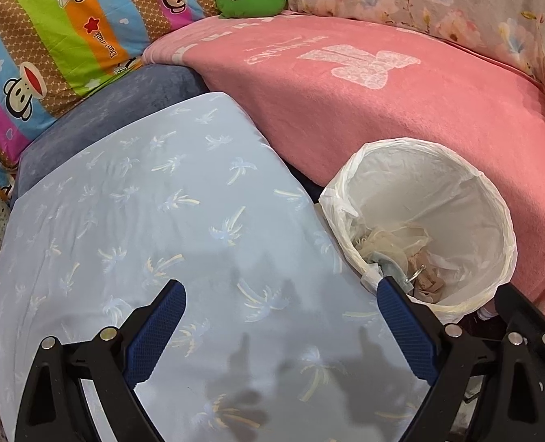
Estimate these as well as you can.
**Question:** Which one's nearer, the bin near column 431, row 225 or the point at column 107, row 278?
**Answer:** the point at column 107, row 278

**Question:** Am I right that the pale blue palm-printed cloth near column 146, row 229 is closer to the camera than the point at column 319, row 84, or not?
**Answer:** yes

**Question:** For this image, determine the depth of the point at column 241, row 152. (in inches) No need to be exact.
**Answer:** 14 in

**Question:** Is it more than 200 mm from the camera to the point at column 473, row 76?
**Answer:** yes

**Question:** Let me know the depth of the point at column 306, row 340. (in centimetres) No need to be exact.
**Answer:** 20 cm

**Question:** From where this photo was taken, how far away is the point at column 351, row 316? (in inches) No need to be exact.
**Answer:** 8 in

